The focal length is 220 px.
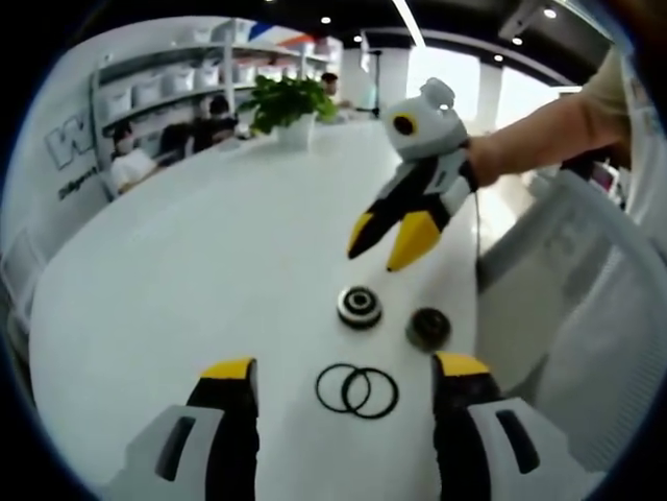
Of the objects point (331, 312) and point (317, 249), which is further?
point (317, 249)

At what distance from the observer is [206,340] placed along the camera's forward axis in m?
0.180

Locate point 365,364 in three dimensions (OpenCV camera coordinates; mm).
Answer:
(21, 92, 173)

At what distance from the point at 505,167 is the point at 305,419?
1.054 feet

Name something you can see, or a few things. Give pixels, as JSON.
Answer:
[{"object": "rings", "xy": [359, 389]}]

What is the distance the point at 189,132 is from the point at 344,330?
7.063 feet

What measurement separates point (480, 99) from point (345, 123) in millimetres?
3999

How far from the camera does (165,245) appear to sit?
11.68 inches

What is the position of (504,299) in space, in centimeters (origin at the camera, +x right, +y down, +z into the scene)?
(21.2, 5.5, 22.4)

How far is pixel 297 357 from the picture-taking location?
0.176 meters

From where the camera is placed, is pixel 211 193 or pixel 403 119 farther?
pixel 211 193

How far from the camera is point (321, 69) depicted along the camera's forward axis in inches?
112.52

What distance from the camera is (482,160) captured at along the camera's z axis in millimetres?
181

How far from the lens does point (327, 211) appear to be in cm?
36.6

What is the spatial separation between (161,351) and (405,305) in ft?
0.886

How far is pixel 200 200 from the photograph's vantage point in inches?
16.62

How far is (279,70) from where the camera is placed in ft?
7.022

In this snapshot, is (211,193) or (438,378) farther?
(211,193)
